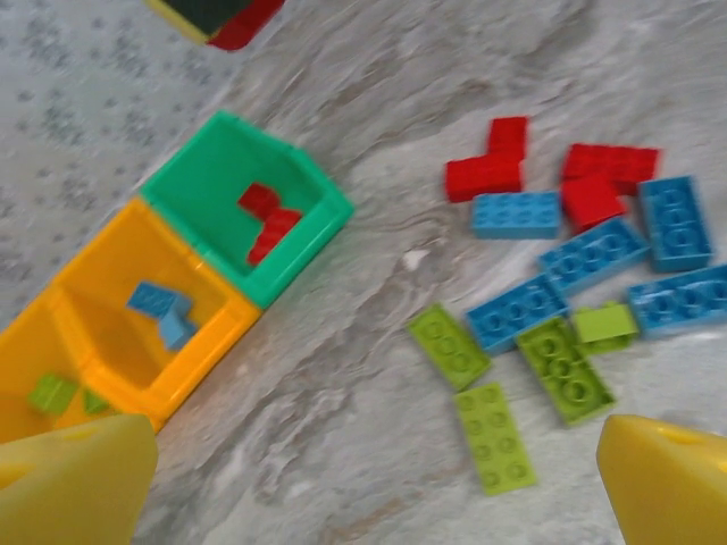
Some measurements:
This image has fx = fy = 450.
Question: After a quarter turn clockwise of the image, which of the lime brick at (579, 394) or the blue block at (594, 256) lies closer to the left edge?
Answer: the lime brick

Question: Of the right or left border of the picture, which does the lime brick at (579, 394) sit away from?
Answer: left

